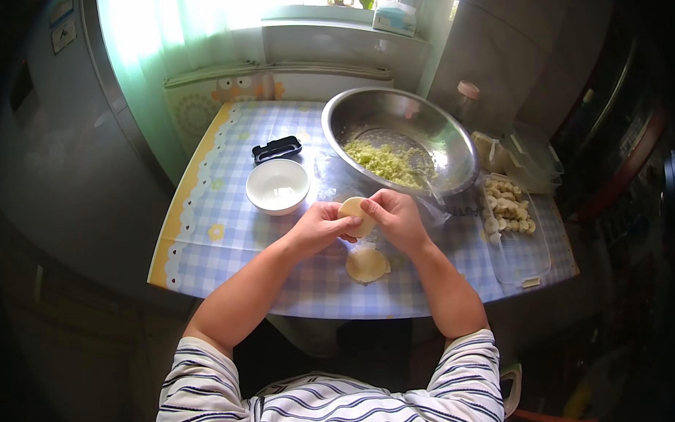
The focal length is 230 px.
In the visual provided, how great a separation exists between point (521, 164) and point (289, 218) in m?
0.67

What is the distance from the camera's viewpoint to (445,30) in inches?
16.45

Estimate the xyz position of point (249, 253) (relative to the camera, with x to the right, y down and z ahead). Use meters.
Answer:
(-0.153, 0.075, 0.369)

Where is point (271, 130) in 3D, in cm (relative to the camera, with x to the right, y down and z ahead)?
(-17.0, -20.6, 53.6)

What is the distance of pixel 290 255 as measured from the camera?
30.8cm

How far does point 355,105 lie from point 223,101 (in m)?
0.43

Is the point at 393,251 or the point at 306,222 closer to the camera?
the point at 306,222

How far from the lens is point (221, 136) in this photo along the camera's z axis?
0.52 meters

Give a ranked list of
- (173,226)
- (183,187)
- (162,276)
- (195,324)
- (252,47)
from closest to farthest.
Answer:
(195,324), (162,276), (173,226), (183,187), (252,47)

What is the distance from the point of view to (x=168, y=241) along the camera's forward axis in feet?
1.15

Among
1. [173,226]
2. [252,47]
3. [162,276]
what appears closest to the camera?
[162,276]

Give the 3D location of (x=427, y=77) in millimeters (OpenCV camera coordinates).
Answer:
(281, -413, 572)

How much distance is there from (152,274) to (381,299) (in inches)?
16.69

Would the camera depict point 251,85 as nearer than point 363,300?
No

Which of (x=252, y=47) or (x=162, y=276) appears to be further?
(x=252, y=47)

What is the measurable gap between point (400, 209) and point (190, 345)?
1.161 feet

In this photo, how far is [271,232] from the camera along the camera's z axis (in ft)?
1.31

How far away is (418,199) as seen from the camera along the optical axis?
34.5cm

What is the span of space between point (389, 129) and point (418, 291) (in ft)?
1.41

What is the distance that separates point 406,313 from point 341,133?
41.8cm

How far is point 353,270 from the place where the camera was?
0.37 m

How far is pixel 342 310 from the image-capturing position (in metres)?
0.34

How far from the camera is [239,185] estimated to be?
439 millimetres
